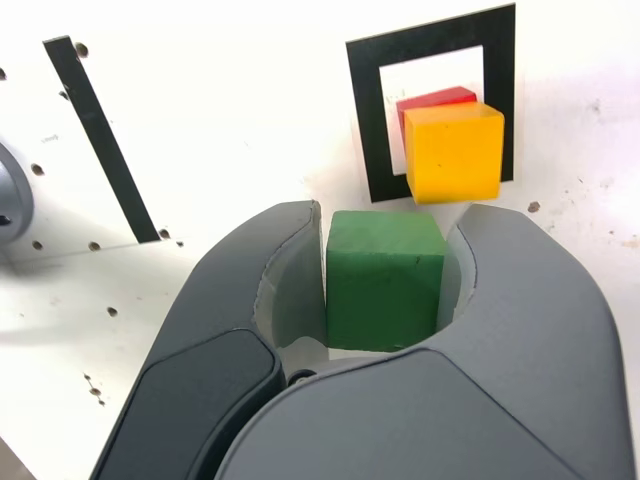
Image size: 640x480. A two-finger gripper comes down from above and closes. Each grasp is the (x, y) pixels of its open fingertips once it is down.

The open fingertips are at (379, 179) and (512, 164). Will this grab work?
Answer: Yes

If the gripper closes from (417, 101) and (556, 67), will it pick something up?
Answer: No

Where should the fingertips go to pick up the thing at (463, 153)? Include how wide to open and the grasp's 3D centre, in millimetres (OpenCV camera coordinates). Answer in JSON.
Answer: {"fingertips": [[385, 153], [506, 136]], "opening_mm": 63, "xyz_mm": [69, -51, 210]}

